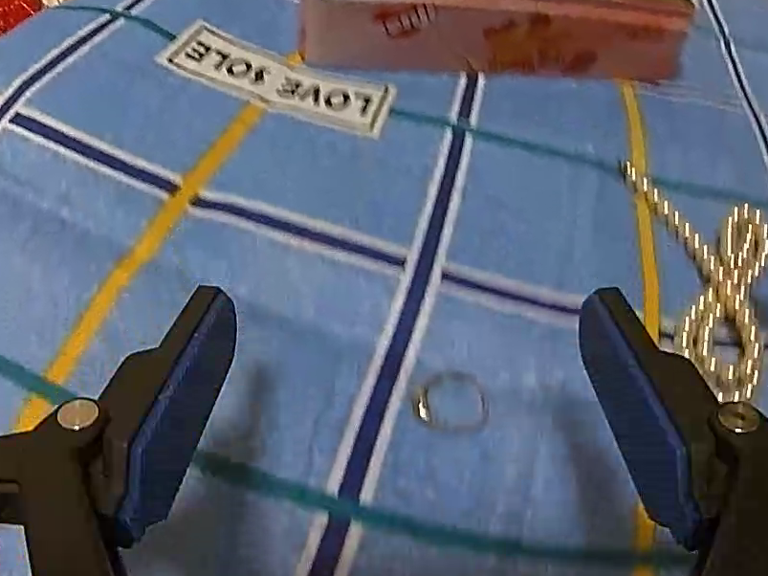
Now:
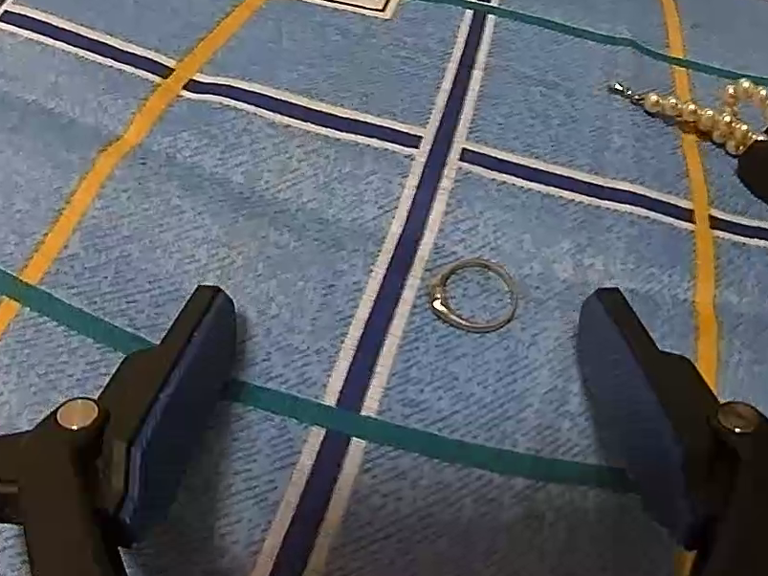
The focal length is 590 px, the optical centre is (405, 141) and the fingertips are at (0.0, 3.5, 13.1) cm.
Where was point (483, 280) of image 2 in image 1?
[458, 390]
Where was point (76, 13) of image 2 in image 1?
[84, 122]
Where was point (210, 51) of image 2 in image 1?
[212, 168]
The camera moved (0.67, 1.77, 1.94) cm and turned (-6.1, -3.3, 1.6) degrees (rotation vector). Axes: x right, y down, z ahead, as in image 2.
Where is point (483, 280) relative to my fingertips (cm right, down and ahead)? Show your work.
Match in image 1: (458, 390)
Lens distortion: too large to triangulate
Estimated depth ≈ 13.4 cm
Right of the camera = (x − centre x) × depth / focal length = (483 − 405) × 13.4 / 590 = 1.8 cm
Down from the camera = (y − centre y) × depth / focal length = (280 − 141) × 13.4 / 590 = 3.2 cm
From the fingertips = (right, down, depth) − fingertips = (1.8, 3.2, 13.4) − (0.0, 3.5, 13.1) = (1.8, -0.3, 0.3) cm
Would the fingertips close on that exact spot? yes
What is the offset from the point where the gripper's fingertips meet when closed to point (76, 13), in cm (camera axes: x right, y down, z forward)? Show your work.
Match in image 1: (84, 122)
Lens distortion: too large to triangulate
Estimated depth ≈ 17.2 cm
Right of the camera ≈ -11.0 cm
Down from the camera ≈ -4.3 cm
From the fingertips = (right, down, depth) − fingertips = (-11.0, -4.3, 17.2) − (0.0, 3.5, 13.1) = (-11.0, -7.8, 4.1) cm
Would the fingertips close on that exact spot? no
